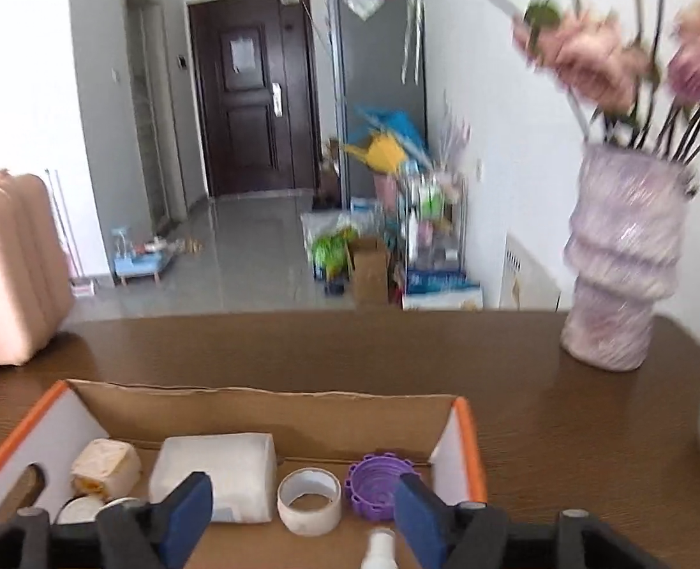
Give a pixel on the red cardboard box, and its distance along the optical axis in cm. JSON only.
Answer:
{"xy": [466, 446], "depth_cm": 27.6}

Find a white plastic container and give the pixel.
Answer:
(214,475)

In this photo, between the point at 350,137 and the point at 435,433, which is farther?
the point at 350,137

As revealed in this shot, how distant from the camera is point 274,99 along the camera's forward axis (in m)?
4.42

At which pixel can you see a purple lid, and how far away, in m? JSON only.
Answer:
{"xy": [375, 494], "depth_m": 0.299}

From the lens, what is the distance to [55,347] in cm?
54.0

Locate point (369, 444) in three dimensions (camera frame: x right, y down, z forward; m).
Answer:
(0.016, 0.119, 0.341)

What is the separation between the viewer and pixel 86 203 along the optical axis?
250.7 centimetres

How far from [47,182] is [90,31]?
1.00 meters

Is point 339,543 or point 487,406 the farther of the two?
point 487,406

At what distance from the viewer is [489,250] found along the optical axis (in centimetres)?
169.6

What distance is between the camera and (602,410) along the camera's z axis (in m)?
0.41

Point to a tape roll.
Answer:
(308, 502)

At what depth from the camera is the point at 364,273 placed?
7.582 feet

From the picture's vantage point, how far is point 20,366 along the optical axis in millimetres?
501

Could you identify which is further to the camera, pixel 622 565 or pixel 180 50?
pixel 180 50

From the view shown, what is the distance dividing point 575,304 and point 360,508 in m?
0.35

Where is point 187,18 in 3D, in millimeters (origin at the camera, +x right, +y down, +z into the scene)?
(-1503, -2745, 4024)

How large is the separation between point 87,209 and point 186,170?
5.818 feet

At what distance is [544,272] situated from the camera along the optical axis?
1176mm

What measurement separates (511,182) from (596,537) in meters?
1.51
